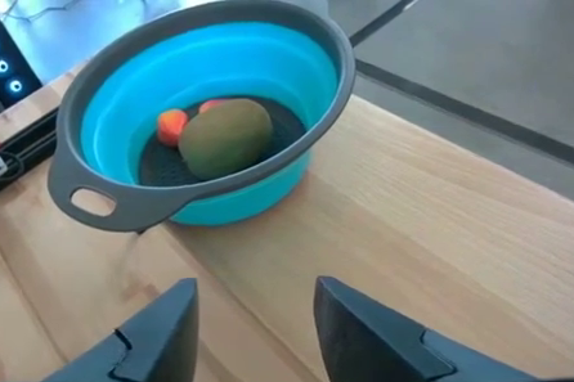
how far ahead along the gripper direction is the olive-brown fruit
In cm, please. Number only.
19.7
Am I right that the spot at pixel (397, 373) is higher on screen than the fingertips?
no
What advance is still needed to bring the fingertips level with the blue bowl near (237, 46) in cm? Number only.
28.1
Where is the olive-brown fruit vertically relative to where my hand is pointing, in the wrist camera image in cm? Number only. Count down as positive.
-1.5
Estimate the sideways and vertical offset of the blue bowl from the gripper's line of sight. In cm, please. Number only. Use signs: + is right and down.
[-0.2, -7.6]
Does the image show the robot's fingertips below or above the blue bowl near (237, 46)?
below
